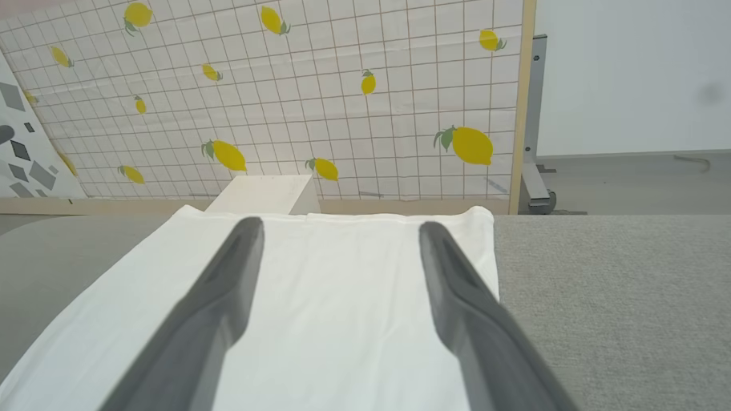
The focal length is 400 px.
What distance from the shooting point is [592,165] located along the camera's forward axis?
995 millimetres

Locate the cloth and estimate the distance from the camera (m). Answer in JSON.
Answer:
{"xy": [333, 324], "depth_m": 0.288}

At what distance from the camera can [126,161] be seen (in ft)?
3.489

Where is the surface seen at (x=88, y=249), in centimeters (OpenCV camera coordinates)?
(-32.2, 5.2, 43.1)

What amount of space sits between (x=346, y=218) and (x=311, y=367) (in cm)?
18.8

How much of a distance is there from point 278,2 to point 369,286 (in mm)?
655

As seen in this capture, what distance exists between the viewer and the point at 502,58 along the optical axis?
2.410 feet

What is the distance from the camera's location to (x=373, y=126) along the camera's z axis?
2.823 feet

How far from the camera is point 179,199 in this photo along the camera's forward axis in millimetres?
1107

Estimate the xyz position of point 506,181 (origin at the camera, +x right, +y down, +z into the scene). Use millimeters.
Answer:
(296, -51, 867)

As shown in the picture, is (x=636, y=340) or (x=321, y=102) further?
(x=321, y=102)

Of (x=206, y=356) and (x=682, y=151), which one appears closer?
(x=206, y=356)

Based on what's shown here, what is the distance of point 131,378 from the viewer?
60 mm

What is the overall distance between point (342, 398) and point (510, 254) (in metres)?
0.180

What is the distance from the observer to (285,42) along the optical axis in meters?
0.792

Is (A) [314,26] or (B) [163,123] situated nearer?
(A) [314,26]

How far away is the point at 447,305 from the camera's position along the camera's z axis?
0.087 m

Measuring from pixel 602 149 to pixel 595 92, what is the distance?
0.144 metres
